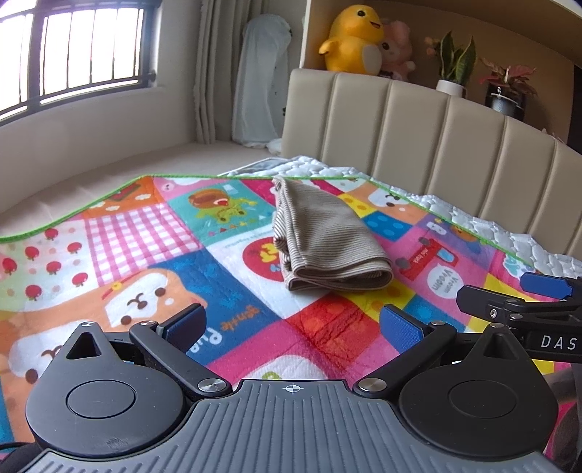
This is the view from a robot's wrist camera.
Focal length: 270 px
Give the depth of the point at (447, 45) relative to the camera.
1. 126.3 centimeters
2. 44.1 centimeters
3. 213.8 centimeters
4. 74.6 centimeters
4
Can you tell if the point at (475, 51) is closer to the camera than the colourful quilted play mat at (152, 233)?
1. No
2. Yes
1
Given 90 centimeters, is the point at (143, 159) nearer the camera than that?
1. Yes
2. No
2
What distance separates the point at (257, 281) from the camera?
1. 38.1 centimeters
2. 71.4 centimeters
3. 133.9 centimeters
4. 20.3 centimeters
1
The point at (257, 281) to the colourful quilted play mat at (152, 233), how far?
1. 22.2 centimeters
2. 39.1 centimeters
1
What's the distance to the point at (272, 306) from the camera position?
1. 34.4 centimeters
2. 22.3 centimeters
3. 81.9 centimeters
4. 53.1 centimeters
1
